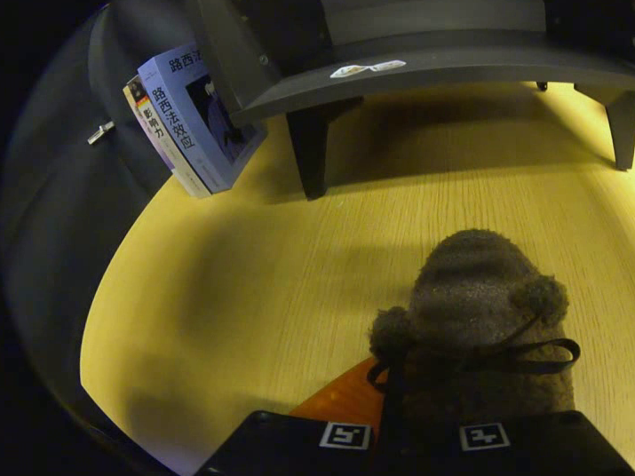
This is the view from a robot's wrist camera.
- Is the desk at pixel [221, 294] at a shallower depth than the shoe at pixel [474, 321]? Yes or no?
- no
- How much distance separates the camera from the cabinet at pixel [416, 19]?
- approx. 11.4 inches
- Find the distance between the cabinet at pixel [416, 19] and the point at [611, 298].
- approx. 18.0 inches
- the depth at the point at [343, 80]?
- approx. 6.6 inches
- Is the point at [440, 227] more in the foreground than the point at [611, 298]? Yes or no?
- no
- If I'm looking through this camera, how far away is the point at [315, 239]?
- approx. 9.7 inches
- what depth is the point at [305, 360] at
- approx. 7.2 inches
